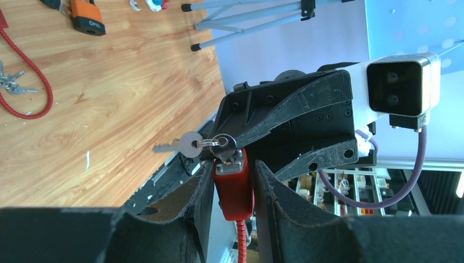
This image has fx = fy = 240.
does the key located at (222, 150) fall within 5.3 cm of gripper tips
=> yes
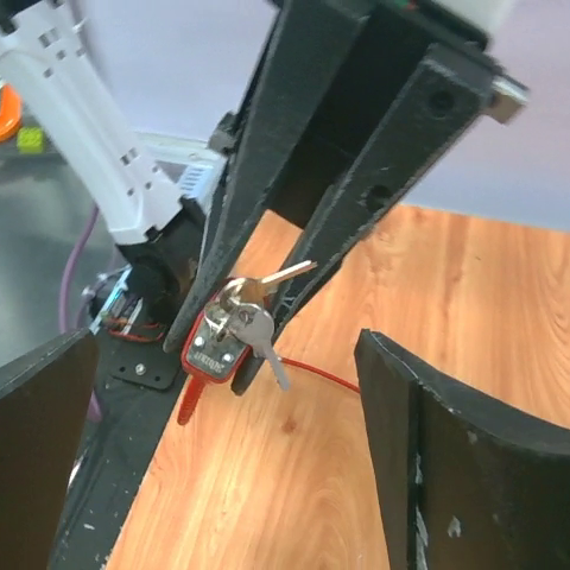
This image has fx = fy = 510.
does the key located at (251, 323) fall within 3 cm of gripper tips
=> yes
